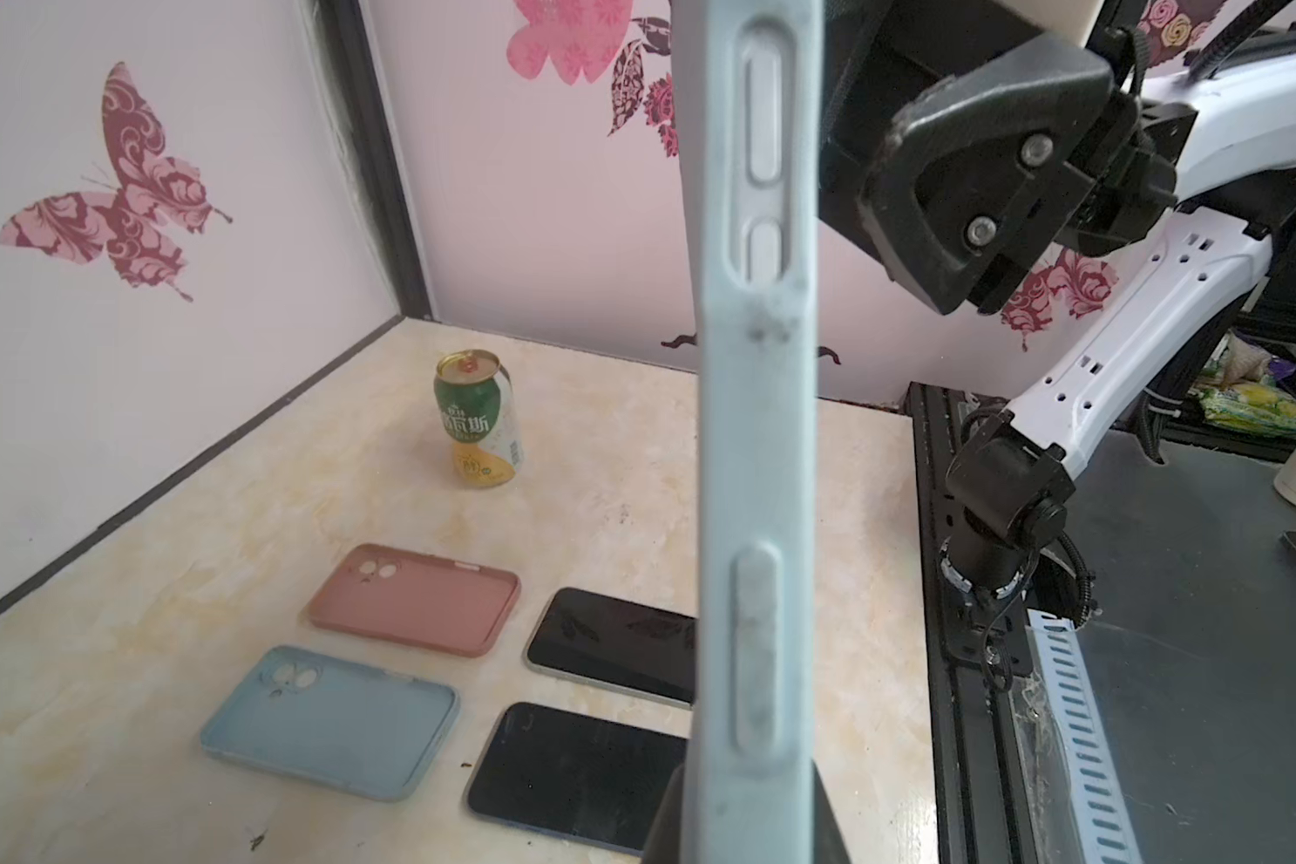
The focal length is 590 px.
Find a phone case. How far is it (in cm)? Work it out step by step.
Position in the image: (399, 595)
Edges: (326, 581), (506, 617)
Apparent span = √((506 − 326)² + (617 − 581)²) = 184 px
True span ≈ 15.4 cm
Depth = focal length × true span ÷ apparent span = 590 × 15.4 ÷ 184 = 49.4 cm
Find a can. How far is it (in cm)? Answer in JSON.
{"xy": [475, 384], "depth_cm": 52.0}
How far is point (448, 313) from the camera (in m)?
0.90
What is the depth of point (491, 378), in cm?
52.9
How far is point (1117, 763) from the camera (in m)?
0.43
